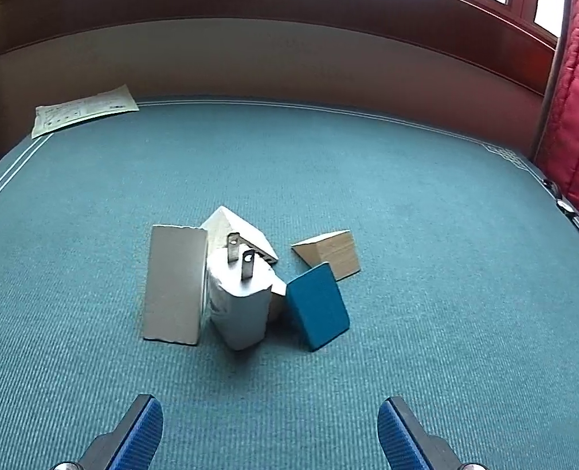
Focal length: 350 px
Q: The spot at <73, 171> — depth (mm)? Leave out the unit.
A: 291
Q: The spot at <464, 460> — depth (mm)? Leave out the unit.
A: 132
Q: The spot at <221, 286> — depth (mm)? Leave out the unit.
A: 146
